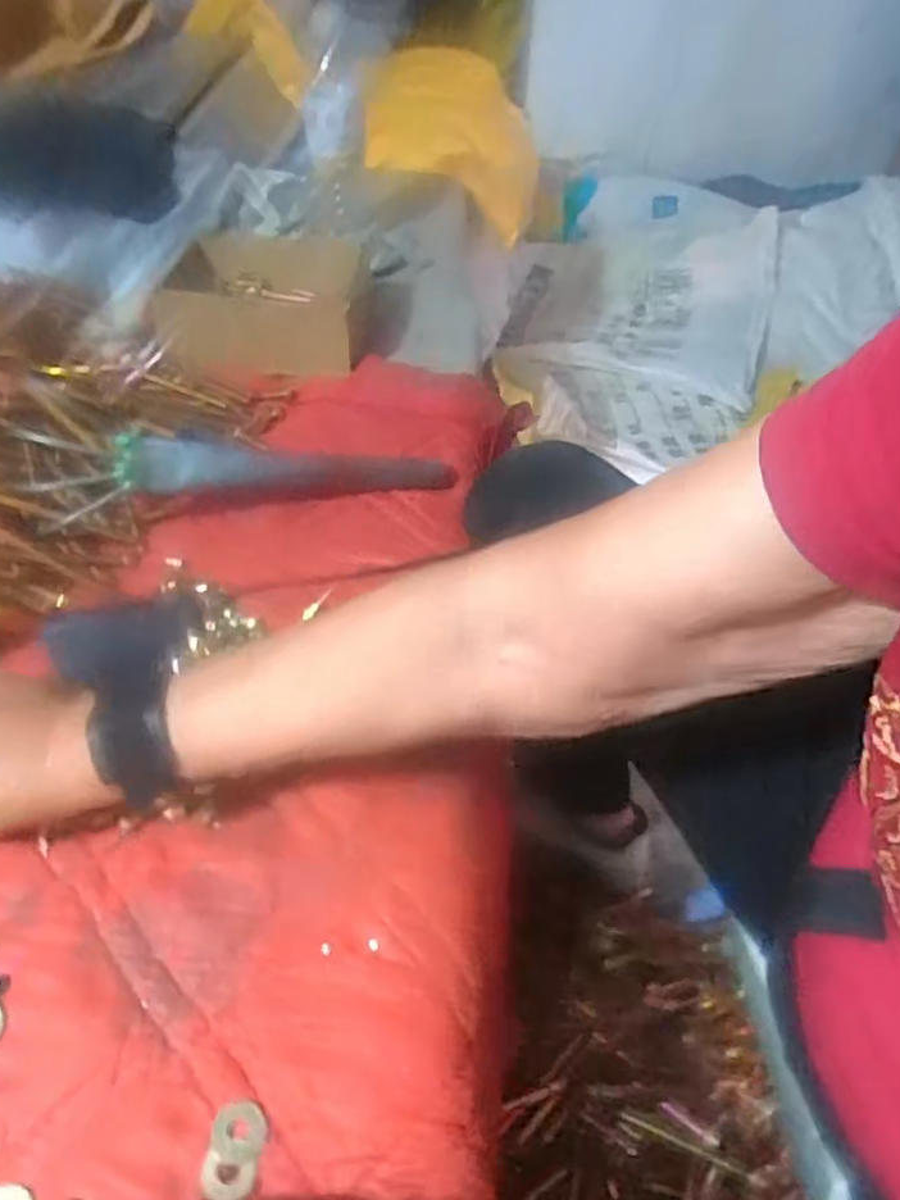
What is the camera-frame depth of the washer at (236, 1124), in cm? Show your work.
Edge pixels: (212, 1128), (269, 1128)
Physical size across the view ≈ 2.3 cm
Size in the image = 269 − 212 = 57 px
Focal length ≈ 760 px
Depth = focal length × physical size ÷ size in the image = 760 × 2.3 ÷ 57 = 30.7 cm
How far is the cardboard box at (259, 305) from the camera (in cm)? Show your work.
Edge pixels: (147, 305), (360, 316)
Physical size across the view ≈ 21.4 cm
Size in the image = √((360 − 147)² + (316 − 305)²) = 213 px
Depth = focal length × physical size ÷ size in the image = 760 × 21.4 ÷ 213 = 76.4 cm
